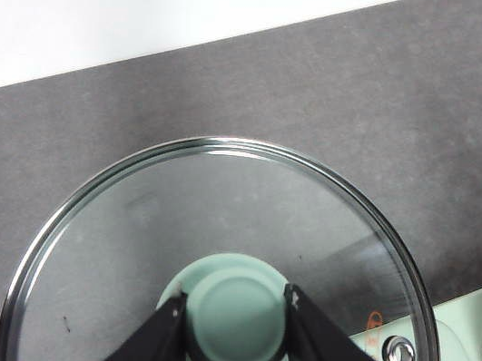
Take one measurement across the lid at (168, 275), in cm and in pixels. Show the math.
Actual size ~ 14.6 cm
Opposite edges: (14, 277), (418, 274)
Apparent size = sqrt((418 - 14)**2 + (277 - 274)**2) = 404 px
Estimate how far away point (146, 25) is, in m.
0.461
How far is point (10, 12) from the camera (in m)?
0.385
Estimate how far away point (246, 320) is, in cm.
10.7
